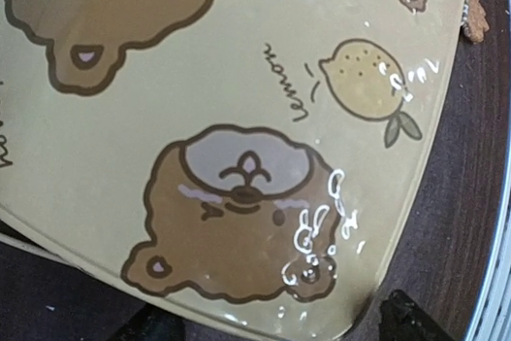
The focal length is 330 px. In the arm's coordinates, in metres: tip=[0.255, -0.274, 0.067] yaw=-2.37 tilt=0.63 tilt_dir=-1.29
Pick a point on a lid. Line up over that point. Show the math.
Lid: pixel (205, 85)
Where the gripper would land: (282, 309)
Offset right in the picture ≈ -0.026 m
Offset up in the picture ≈ 0.067 m
Picture right, in the arm's axes = (cos(yaw), sin(yaw)) = (cos(-2.37), sin(-2.37)) = (-0.717, -0.697)
Picture up, in the arm's axes = (-sin(yaw), cos(yaw)) = (0.697, -0.717)
Move = offset right · picture right + offset up · picture up = -0.026 · (-0.717, -0.697) + 0.067 · (0.697, -0.717) = (0.065, -0.030) m
Target = tip + move = (0.255, -0.274) + (0.065, -0.030) = (0.320, -0.304) m
Length of the move = √(0.065² + (-0.030)²) = 0.072 m
Already lined up (within 0.02 m)? 0.072 ≥ 0.02, so no
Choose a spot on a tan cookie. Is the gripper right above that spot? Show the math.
Tan cookie: pixel (476, 25)
Where the gripper would land: (282, 309)
Offset right in the picture ≈ 0.181 m
Offset up in the picture ≈ 0.159 m
Picture right, in the arm's axes = (cos(yaw), sin(yaw)) = (cos(-2.37), sin(-2.37)) = (-0.717, -0.697)
Picture up, in the arm's axes = (-sin(yaw), cos(yaw)) = (0.697, -0.717)
Move = offset right · picture right + offset up · picture up = 0.181 · (-0.717, -0.697) + 0.159 · (0.697, -0.717) = (-0.019, -0.240) m
Target = tip + move = (0.255, -0.274) + (-0.019, -0.240) = (0.236, -0.514) m
Length of the move = √((-0.019)² + (-0.240)²) = 0.241 m
Lined up (within 0.02 m)? 0.241 ≥ 0.02, so no
